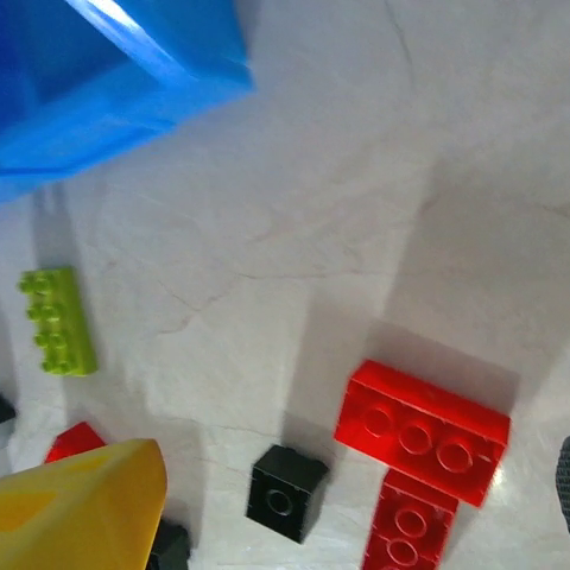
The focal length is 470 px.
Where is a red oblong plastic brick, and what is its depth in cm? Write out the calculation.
Position in the image: (432, 434)
Endpoints: (344, 399), (496, 463)
Size in the image = √((496 - 344)² + (463 - 399)²) = 165 px
Real size ≈ 6.2 cm
Distance from the camera = focal length × real size / size in the image = 470 × 6.2 / 165 = 17.7 cm
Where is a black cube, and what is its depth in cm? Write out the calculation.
Position in the image: (290, 481)
Endpoints: (270, 527), (301, 455)
Size in the image = √((301 - 270)² + (527 - 455)²) = 78 px
Real size ≈ 3.6 cm
Distance from the camera = focal length × real size / size in the image = 470 × 3.6 / 78 = 21.7 cm
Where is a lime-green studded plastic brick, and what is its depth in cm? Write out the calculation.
Position in the image: (55, 309)
Endpoints: (44, 270), (71, 376)
Size in the image = √((71 - 44)² + (376 - 270)²) = 109 px
Real size ≈ 6.2 cm
Distance from the camera = focal length × real size / size in the image = 470 × 6.2 / 109 = 26.7 cm
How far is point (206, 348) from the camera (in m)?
0.239
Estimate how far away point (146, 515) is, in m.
0.087
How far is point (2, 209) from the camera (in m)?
0.274
